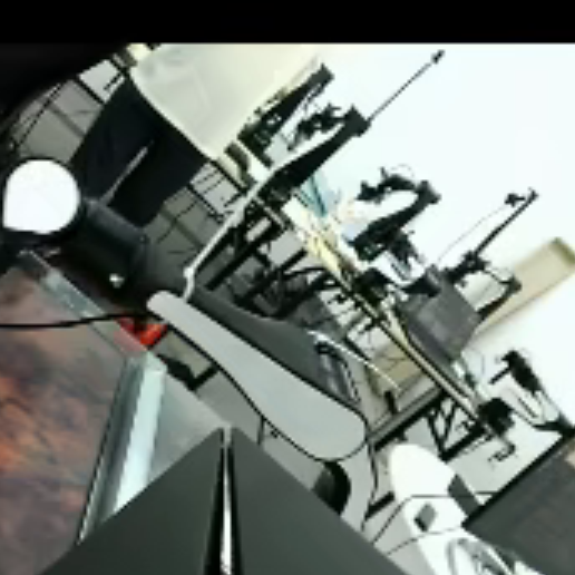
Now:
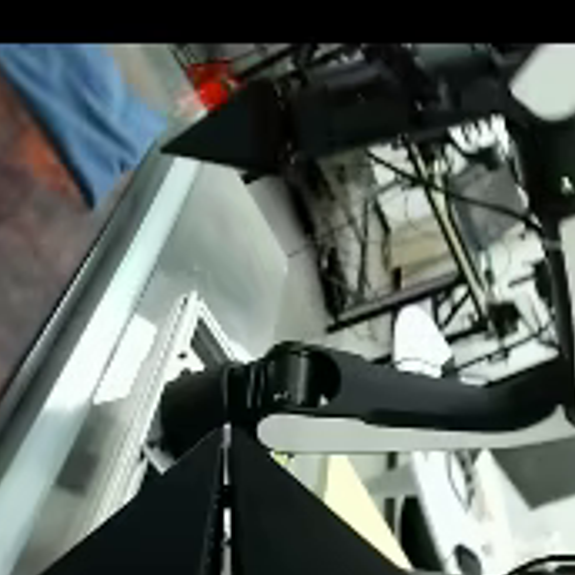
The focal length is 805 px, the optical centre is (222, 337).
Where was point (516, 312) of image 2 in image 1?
[506, 406]
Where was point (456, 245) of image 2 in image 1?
[425, 365]
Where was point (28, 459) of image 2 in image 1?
out of view
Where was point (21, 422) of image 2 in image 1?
out of view
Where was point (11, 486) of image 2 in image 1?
out of view
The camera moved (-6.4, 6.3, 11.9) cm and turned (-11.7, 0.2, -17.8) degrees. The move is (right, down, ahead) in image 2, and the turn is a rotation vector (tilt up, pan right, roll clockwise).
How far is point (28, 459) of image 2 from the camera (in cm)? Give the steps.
Match in image 1: out of view, so can't triangulate
Depth ≈ 58.9 cm
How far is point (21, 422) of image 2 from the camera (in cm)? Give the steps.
Match in image 1: out of view, so can't triangulate
Depth ≈ 61.0 cm
